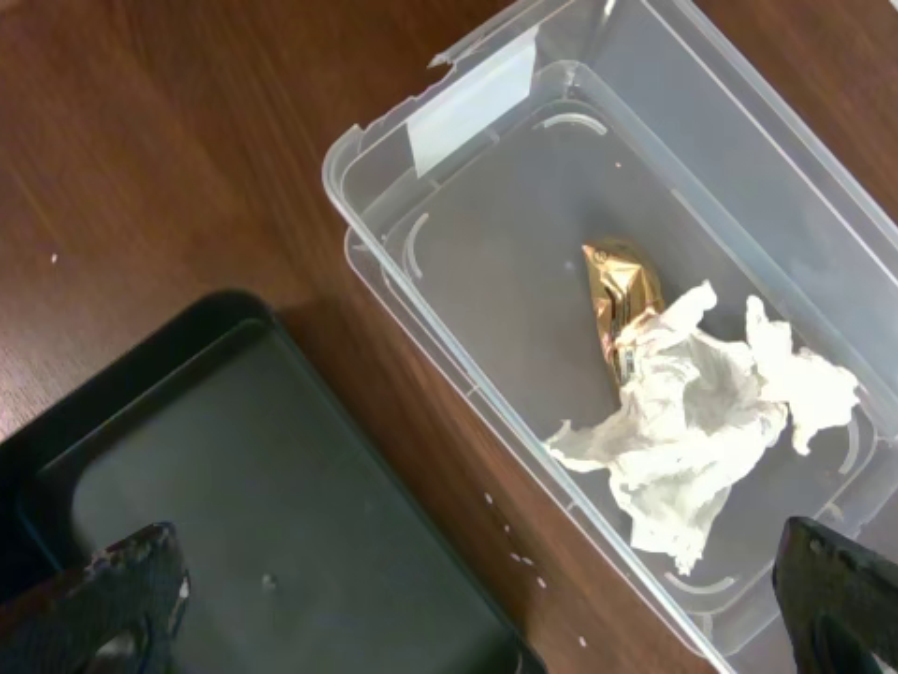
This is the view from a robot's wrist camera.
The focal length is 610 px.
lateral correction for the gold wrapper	Right: 75 millimetres
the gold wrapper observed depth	333 millimetres
